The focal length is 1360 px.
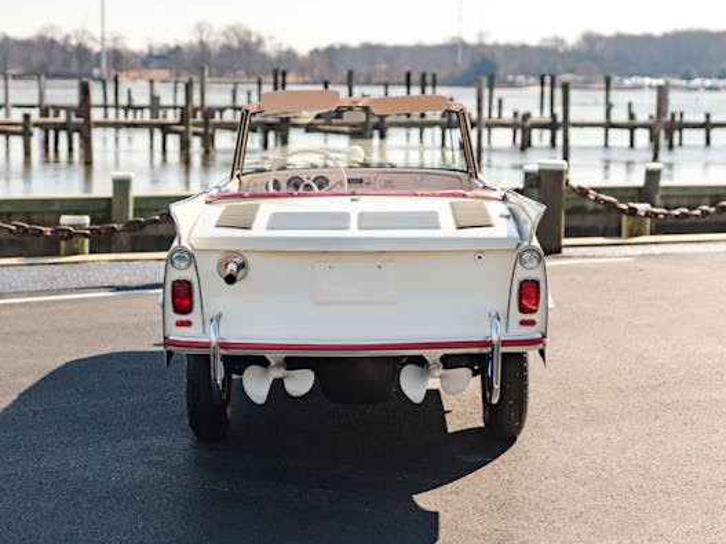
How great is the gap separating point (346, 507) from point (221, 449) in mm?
1071

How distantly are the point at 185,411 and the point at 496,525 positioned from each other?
7.79ft

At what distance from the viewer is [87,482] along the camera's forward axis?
583 centimetres

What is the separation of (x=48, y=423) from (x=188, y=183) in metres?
39.8

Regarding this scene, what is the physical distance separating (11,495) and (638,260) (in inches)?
351

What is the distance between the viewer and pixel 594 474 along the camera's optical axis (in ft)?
19.8

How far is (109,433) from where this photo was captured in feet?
21.9

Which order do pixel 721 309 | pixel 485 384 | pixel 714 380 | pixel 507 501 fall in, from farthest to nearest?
pixel 721 309 > pixel 714 380 > pixel 485 384 > pixel 507 501

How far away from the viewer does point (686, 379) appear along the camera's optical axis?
8.02 m

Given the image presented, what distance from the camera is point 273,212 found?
21.0 ft

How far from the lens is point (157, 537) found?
16.7ft

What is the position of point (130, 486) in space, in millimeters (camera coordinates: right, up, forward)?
(-986, -910, 5762)

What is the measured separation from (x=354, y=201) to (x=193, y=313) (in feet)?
3.74

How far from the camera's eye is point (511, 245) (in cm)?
594

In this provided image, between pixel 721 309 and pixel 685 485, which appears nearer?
pixel 685 485

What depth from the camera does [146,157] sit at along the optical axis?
64884 mm

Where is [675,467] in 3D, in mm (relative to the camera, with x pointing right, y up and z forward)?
(1411, -883, 6156)

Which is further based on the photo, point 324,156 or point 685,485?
point 324,156

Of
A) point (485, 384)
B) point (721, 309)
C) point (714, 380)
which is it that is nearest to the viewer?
point (485, 384)

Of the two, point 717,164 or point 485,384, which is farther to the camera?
point 717,164

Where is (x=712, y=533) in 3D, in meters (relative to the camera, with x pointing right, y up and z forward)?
(1.34, -1.00, 5.21)

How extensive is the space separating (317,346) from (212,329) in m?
0.46

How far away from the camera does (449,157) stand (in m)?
8.13
